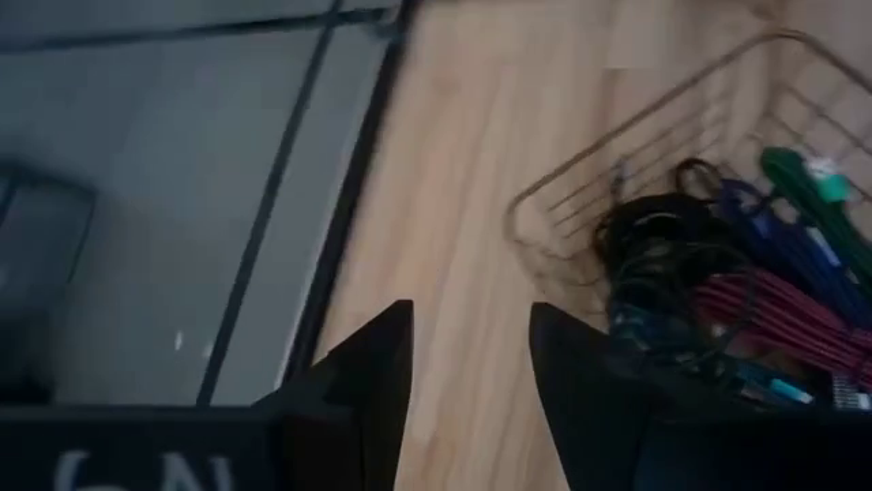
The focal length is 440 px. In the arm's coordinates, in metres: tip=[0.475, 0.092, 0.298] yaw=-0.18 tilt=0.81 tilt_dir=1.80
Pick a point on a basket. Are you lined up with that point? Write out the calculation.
Basket: at (780, 94)
Where the gripper would land, going straight down: (591, 393)
Offset right in the image ≈ 0.186 m
Offset up in the image ≈ 0.239 m
Image right, in the arm's axes = (cos(yaw), sin(yaw)) = (cos(-0.18), sin(-0.18)) = (0.984, -0.179)
Image up, in the arm's axes = (-sin(yaw), cos(yaw)) = (0.179, 0.984)
Move = offset right * image right + offset up * image up = 0.186 * (0.984, -0.179) + 0.239 * (0.179, 0.984) = (0.226, 0.202) m
Goal = tip + move = (0.475, 0.092) + (0.226, 0.202) = (0.701, 0.294) m
Length of the move = sqrt(0.226^2 + 0.202^2) = 0.303 m
Lined up (within 0.02 m)? 0.303 >= 0.02, so no
